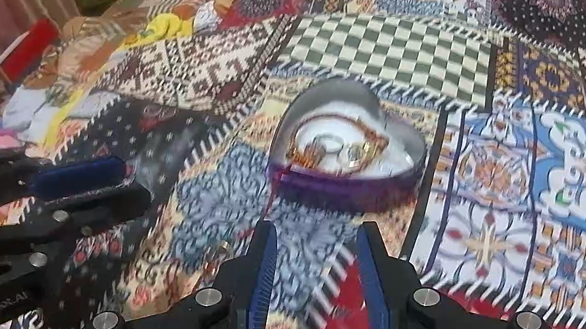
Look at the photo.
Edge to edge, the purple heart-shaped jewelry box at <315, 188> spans 9.8 cm.
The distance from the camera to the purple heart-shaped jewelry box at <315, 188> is 20.4 cm.
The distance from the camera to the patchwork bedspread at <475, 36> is 32.6 cm.
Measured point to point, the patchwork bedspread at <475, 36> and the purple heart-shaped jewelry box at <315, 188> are 25.7 cm apart.
